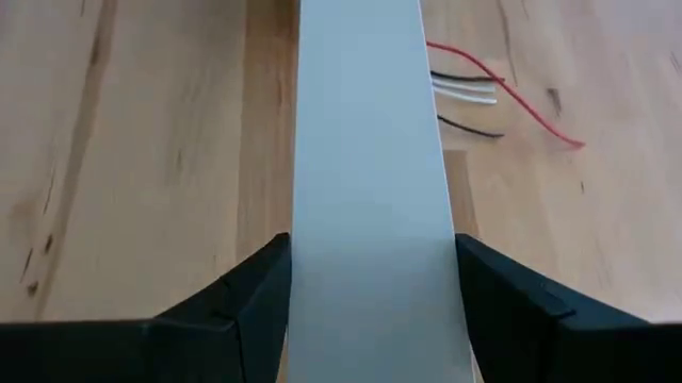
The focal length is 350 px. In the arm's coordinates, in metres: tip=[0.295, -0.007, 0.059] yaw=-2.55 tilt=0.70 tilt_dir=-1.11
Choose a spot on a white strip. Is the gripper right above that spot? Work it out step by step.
White strip: pixel (377, 329)
Where the gripper would land: (374, 251)
Error right in the picture ≈ -0.003 m
Error up in the picture ≈ -0.022 m
Picture right, in the arm's axes = (cos(yaw), sin(yaw)) = (cos(-2.55), sin(-2.55)) = (-0.830, -0.558)
Picture up, in the arm's axes = (-sin(yaw), cos(yaw)) = (0.558, -0.830)
Move = error right * picture right + error up * picture up = -0.003 * (-0.830, -0.558) + (-0.022) * (0.558, -0.830) = (-0.010, 0.020) m
Goal = tip + move = (0.295, -0.007) + (-0.010, 0.020) = (0.285, 0.013) m
Distance to move = sqrt((-0.010)^2 + 0.020^2) = 0.022 m
Lined up (within 0.02 m)? 0.022 >= 0.02, so no
